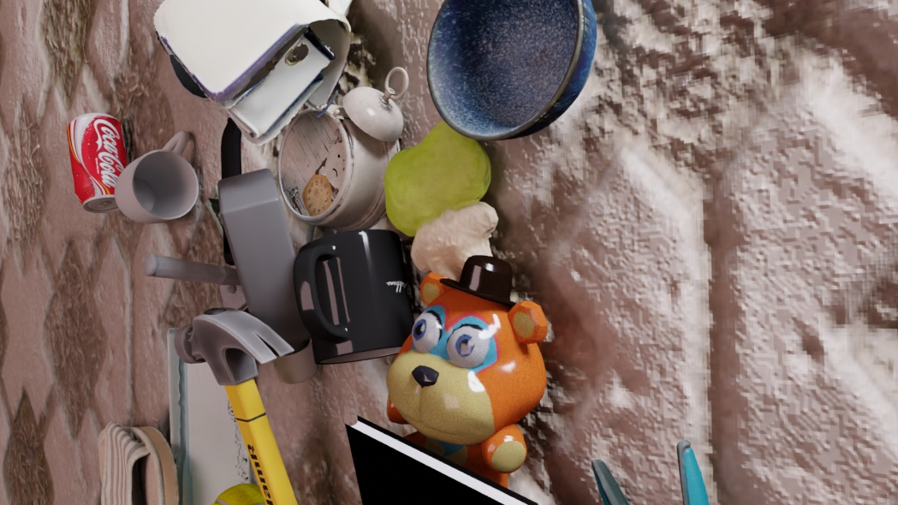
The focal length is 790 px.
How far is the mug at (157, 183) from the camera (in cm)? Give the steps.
Edges: (177, 132), (177, 219)
Actual span ≈ 9.2 cm
Span in the image = 219 - 132 = 87 px
Depth = focal length * actual span / span in the image = 790 * 9.2 / 87 = 83.5 cm
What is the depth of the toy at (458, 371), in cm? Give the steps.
Edges: (507, 264), (435, 453)
Actual span ≈ 13.3 cm
Span in the image = sqrt((507 - 435)^2 + (453 - 264)^2) = 202 px
Depth = focal length * actual span / span in the image = 790 * 13.3 / 202 = 52.0 cm
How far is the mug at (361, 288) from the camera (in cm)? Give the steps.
Edges: (354, 231), (354, 361)
Actual span ≈ 9.5 cm
Span in the image = 361 - 231 = 130 px
Depth = focal length * actual span / span in the image = 790 * 9.5 / 130 = 57.7 cm
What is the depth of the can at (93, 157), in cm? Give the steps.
Edges: (93, 113), (107, 212)
Actual span ≈ 11.7 cm
Span in the image = sqrt((107 - 93)^2 + (212 - 113)^2) = 100 px
Depth = focal length * actual span / span in the image = 790 * 11.7 / 100 = 92.4 cm
